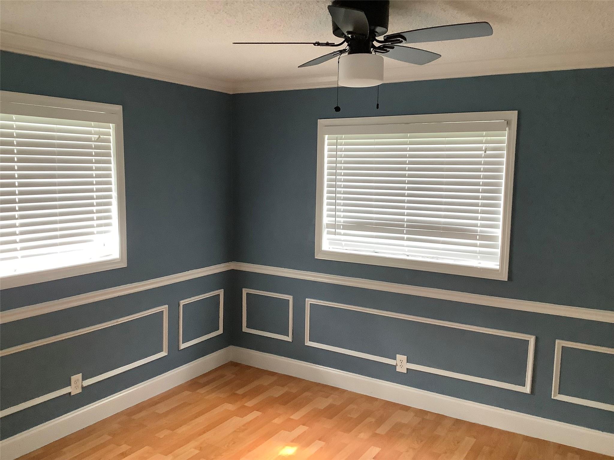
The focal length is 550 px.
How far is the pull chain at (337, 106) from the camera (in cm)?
227.3
